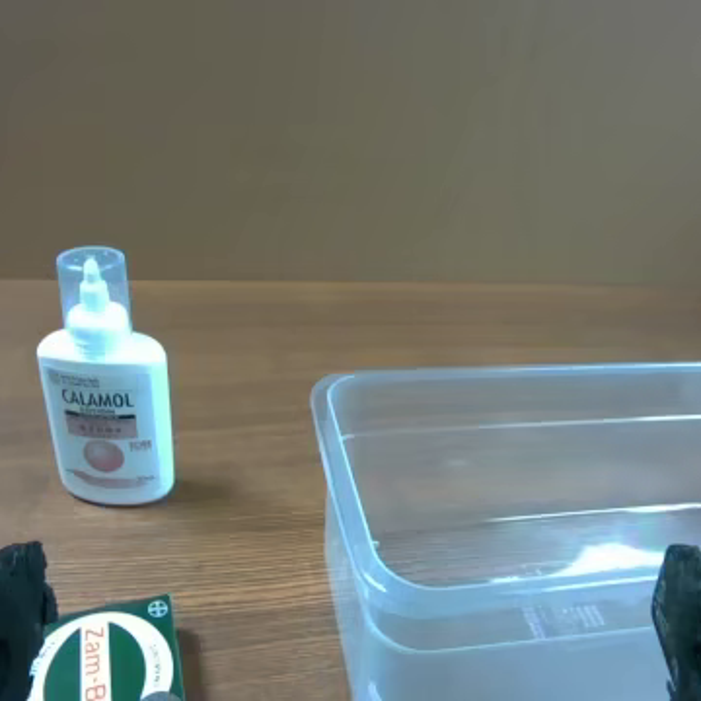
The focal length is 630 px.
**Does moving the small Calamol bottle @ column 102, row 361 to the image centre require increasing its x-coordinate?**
yes

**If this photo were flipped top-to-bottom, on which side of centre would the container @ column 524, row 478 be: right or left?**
right

